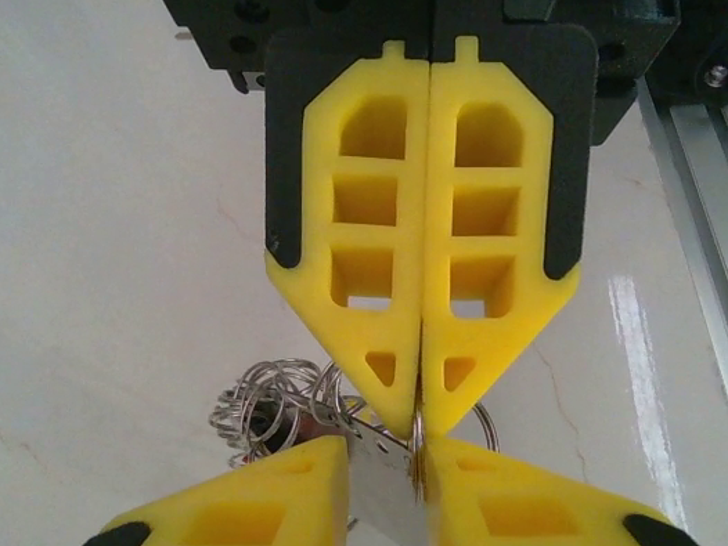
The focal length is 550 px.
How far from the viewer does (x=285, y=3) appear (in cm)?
10.0

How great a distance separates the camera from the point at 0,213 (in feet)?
1.189

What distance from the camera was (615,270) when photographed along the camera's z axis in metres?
0.286

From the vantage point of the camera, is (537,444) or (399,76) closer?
(399,76)

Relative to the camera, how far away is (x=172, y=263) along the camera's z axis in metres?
0.326

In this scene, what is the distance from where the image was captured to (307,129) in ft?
0.281

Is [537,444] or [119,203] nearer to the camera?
[537,444]

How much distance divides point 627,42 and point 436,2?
52mm

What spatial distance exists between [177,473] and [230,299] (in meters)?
0.094

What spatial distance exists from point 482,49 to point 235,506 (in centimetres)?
7.5

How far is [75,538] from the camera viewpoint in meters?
0.260

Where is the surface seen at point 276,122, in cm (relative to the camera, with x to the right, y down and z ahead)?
(-1.4, -2.4, 8.6)

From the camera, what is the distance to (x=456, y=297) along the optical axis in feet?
0.326

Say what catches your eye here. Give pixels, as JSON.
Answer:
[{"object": "thin silvery keyring", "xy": [487, 416]}, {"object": "flat metal key", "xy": [382, 483]}]

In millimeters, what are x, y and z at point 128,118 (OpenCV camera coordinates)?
(-169, -111, 389)

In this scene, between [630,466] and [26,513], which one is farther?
[26,513]

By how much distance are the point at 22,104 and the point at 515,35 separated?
0.443 meters

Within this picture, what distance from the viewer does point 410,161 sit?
8.5 cm
